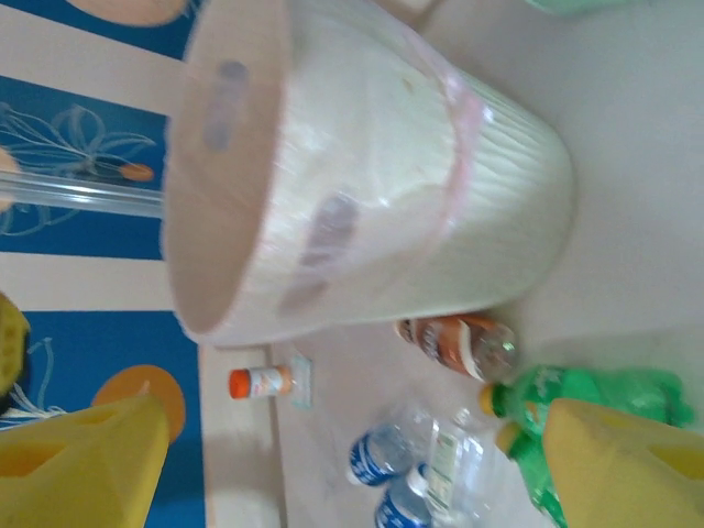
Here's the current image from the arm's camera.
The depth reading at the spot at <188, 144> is 41.4 cm.
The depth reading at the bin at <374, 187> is 23.9 cm.
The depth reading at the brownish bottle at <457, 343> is 40.9 cm.
